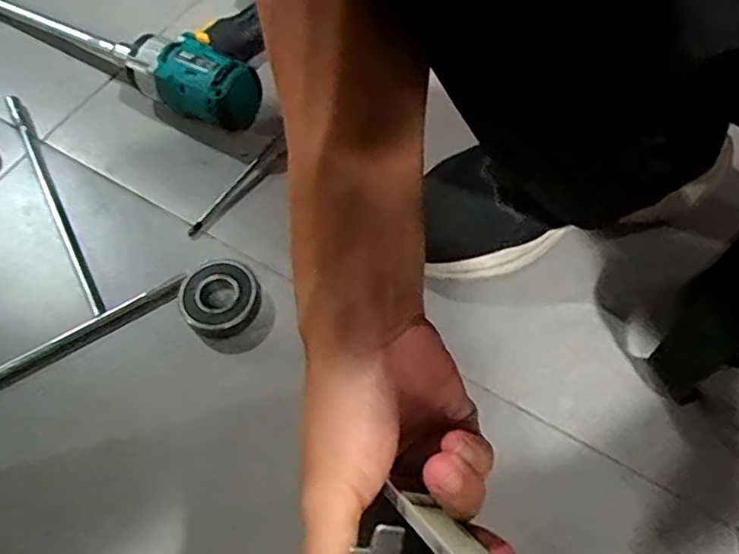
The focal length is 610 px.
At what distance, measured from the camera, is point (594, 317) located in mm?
459

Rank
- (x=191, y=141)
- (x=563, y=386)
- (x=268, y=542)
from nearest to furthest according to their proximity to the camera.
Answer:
(x=268, y=542)
(x=563, y=386)
(x=191, y=141)

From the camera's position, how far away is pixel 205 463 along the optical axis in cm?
40.6

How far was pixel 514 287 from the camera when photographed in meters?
0.472

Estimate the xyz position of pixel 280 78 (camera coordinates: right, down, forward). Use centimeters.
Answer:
(-3.6, -7.9, 24.3)

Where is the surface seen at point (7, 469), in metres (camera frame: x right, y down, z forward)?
(-0.251, 0.134, 0.411)

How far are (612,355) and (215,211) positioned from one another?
32.8 centimetres

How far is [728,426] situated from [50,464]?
45.6 centimetres

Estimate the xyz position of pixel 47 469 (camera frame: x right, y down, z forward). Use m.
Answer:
(-0.222, 0.133, 0.412)

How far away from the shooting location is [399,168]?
0.813 ft

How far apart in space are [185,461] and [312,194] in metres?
0.250

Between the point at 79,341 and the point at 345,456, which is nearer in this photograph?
the point at 345,456

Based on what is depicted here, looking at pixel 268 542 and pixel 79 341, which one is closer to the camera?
pixel 268 542

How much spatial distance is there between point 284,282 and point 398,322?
24.9 centimetres

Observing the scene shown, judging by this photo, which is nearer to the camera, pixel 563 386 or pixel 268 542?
pixel 268 542

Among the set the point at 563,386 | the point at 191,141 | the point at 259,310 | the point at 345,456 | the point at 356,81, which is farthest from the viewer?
the point at 191,141

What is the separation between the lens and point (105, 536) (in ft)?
1.271

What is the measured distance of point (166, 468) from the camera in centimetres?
40.6

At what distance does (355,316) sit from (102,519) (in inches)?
10.64

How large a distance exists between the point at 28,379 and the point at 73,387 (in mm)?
38

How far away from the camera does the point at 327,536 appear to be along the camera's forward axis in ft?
0.676

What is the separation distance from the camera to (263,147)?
53.9 centimetres

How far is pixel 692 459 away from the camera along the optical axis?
407 mm
